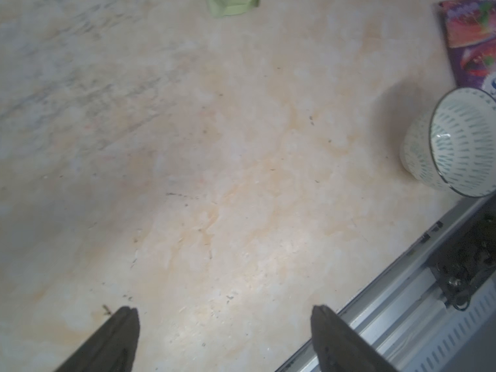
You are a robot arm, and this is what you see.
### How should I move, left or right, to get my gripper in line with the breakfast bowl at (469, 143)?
Right

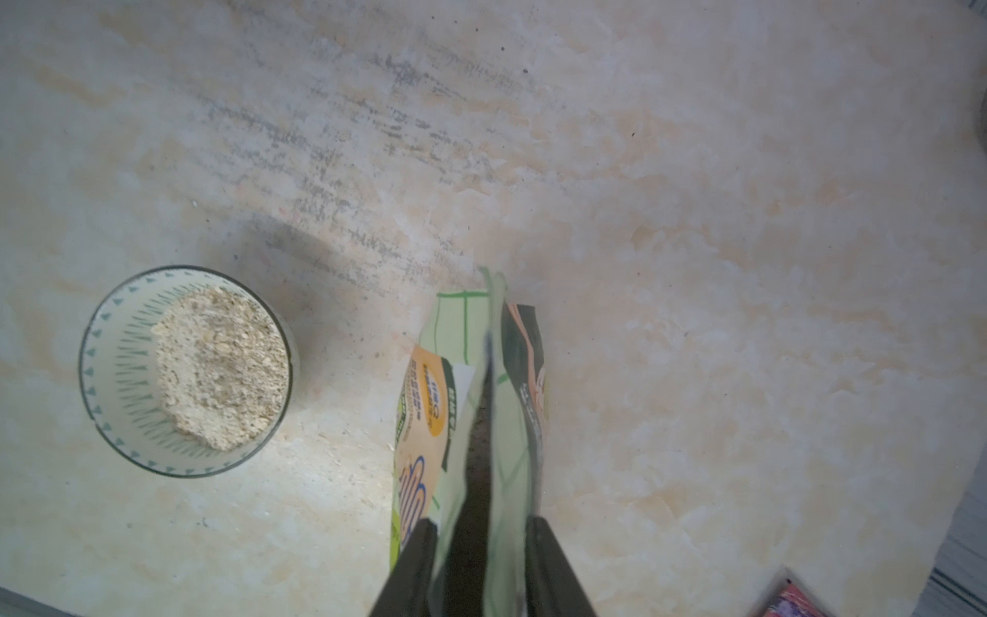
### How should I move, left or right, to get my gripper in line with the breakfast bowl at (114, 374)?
Left

